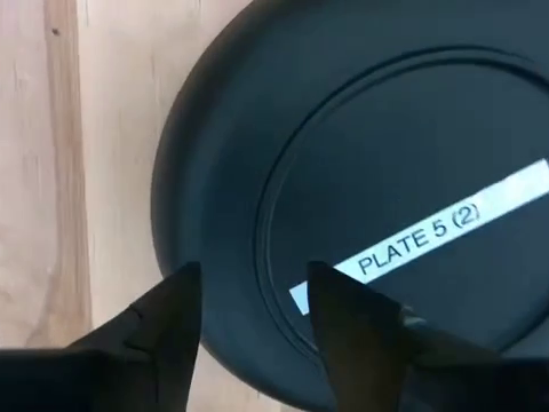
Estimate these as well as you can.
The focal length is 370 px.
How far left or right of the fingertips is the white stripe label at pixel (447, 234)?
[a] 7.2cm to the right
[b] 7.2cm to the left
[a]

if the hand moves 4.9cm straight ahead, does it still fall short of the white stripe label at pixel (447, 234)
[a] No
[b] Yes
[a]

